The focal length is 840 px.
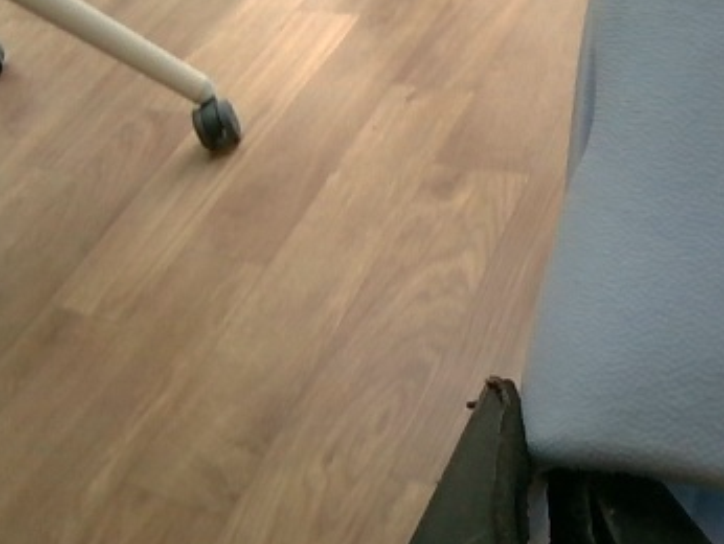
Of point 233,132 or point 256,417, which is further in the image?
point 233,132

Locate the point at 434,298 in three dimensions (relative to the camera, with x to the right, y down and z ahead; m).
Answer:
(0.064, 0.023, 0.732)

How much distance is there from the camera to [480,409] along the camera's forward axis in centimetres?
8.2

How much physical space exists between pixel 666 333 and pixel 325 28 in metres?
1.08

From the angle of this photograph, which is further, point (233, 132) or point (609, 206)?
point (233, 132)

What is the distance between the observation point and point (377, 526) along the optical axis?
2.001 feet

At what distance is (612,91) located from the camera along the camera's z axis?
0.296 feet

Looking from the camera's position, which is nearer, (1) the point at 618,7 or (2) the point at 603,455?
(2) the point at 603,455

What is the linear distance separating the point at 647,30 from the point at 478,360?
592 mm

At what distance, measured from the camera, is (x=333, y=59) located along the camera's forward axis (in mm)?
1039

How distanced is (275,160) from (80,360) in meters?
0.29

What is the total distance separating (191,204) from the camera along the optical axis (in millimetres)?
929

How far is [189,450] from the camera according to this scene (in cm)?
71.2

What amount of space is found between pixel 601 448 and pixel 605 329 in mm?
11

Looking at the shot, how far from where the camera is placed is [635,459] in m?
0.07

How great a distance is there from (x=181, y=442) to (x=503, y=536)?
680mm

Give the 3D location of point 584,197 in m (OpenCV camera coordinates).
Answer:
(0.024, -0.008, 0.087)

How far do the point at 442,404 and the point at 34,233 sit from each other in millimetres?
556

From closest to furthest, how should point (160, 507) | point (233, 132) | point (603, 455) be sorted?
1. point (603, 455)
2. point (160, 507)
3. point (233, 132)

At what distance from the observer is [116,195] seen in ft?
3.21

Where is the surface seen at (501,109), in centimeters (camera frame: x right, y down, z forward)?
(14.9, -17.4, 87.7)

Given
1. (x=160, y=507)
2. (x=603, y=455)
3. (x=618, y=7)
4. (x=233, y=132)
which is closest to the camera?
(x=603, y=455)

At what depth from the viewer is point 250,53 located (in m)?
1.11
